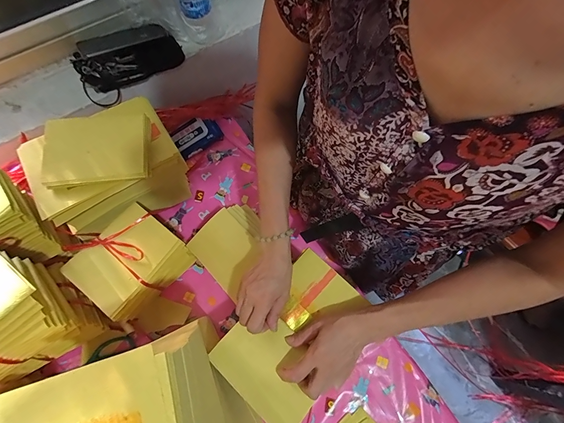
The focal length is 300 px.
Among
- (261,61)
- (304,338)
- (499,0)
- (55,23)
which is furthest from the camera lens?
(55,23)

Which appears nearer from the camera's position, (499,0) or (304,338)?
(499,0)

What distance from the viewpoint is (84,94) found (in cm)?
60.1

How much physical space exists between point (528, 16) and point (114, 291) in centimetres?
57.8

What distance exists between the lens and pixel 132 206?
533 mm

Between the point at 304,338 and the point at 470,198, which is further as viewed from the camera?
the point at 304,338

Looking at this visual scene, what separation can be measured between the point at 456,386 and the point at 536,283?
3.755 ft

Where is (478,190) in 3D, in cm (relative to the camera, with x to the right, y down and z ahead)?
(14.8, -1.6, 22.5)

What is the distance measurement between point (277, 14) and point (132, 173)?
1.099 ft

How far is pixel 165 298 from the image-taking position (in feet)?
1.973

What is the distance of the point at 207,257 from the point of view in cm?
58.6

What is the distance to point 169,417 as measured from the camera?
0.864 ft

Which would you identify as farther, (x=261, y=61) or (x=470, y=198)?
(x=261, y=61)

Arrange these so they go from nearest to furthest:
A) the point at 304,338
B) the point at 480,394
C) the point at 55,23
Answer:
the point at 304,338 → the point at 55,23 → the point at 480,394

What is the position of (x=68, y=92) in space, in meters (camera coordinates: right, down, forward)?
(-0.430, -0.240, 0.601)

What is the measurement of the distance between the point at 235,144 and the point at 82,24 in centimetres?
37.0

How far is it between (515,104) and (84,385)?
0.401 m

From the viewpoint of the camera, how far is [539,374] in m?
1.008

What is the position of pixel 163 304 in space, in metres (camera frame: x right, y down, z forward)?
(-0.236, 0.185, 0.595)

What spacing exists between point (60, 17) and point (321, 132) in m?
0.590

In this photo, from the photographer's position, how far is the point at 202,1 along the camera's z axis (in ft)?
1.859

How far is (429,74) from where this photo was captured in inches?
7.85

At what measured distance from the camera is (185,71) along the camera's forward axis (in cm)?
64.9
